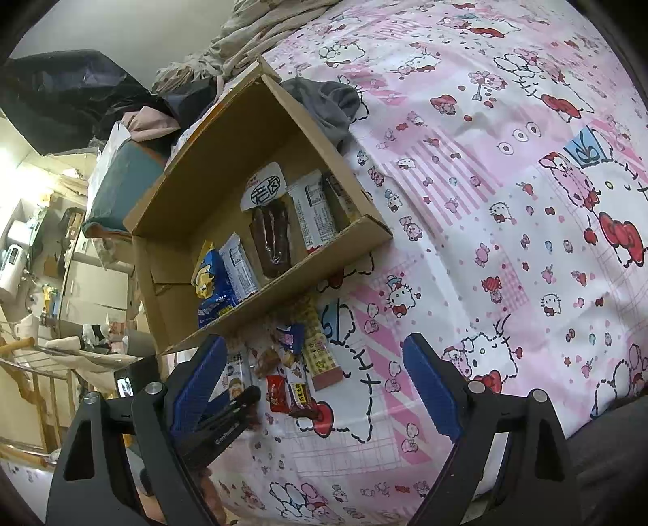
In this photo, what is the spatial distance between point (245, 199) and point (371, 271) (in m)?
0.18

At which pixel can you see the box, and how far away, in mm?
(258, 227), 284 mm

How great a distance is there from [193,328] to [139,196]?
0.57 meters

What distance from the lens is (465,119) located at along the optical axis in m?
0.18

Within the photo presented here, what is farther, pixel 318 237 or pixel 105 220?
pixel 105 220

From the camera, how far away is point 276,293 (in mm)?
203

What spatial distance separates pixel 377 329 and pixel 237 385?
19.2 centimetres

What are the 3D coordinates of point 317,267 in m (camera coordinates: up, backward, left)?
(0.001, -0.188, -0.003)

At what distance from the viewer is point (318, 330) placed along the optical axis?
23.9 centimetres

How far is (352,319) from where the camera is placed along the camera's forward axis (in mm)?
226

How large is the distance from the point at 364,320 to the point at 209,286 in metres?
0.18

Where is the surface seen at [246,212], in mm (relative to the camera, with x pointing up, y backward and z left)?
(73, -307, 86)

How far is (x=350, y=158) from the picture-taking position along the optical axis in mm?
270

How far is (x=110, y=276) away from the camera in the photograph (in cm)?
209.5

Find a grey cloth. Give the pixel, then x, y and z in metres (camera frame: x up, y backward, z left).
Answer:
[325, 105], at (0.210, -0.270, -0.014)

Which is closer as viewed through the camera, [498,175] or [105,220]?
[498,175]

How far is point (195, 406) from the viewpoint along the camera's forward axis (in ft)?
0.24

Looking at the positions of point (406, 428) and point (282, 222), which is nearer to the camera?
point (406, 428)

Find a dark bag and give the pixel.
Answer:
(69,89)

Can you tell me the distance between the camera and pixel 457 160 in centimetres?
18.8
